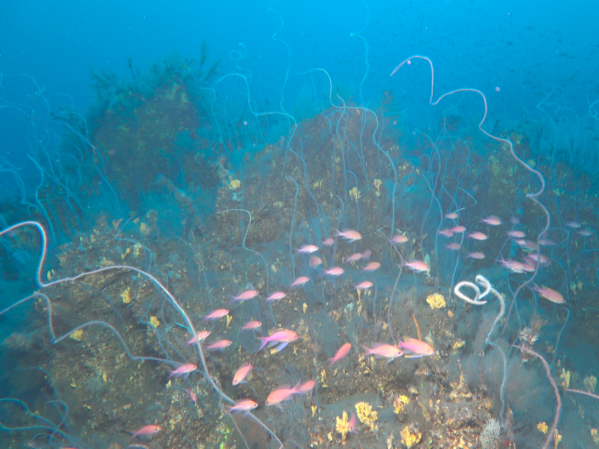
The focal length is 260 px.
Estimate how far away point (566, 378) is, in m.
3.896
